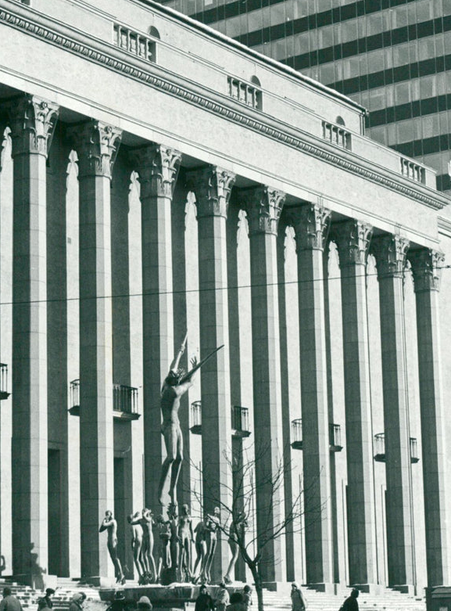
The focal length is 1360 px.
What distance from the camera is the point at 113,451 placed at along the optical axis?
47.2 m

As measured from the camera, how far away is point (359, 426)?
57.2 m

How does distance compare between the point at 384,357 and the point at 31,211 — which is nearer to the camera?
the point at 31,211

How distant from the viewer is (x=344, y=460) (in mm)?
60163

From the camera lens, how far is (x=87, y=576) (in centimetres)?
4297

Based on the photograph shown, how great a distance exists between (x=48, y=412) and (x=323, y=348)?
14287 millimetres

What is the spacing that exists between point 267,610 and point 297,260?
676 inches

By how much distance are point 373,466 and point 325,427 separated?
4.95m

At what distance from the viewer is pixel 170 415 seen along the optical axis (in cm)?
3807

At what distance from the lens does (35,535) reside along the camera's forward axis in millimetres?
40746

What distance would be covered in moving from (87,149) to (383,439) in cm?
2368

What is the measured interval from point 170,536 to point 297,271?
2191 cm

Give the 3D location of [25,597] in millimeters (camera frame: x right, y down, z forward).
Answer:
(-5660, 8248, 38171)

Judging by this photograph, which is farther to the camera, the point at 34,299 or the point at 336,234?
the point at 336,234

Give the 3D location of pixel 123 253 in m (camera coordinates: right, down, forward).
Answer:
(-3.76, -1.91, 50.09)

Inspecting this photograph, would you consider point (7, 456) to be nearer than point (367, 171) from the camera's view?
Yes

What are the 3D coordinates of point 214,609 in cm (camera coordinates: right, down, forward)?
(-30, 831, 3705)

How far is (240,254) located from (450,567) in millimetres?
17747

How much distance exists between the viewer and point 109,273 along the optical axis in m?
45.5

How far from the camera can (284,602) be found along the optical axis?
48443 millimetres

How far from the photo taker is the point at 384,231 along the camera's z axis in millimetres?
61767
